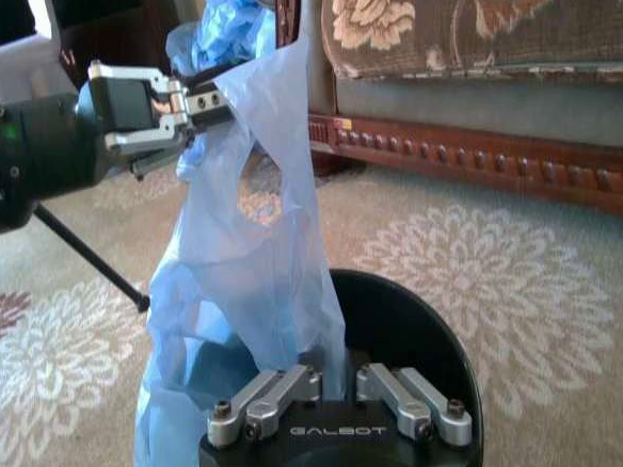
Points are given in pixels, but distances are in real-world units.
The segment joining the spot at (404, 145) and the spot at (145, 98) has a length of 0.670 meters.
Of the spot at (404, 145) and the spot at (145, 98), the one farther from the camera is the spot at (404, 145).
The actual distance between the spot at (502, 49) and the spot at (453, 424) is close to 0.565 meters.
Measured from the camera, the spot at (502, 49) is 0.547 meters away.
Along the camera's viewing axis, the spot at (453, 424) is 0.115 meters out.
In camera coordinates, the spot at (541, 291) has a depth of 0.611 meters.
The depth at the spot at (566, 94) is 0.584 meters.
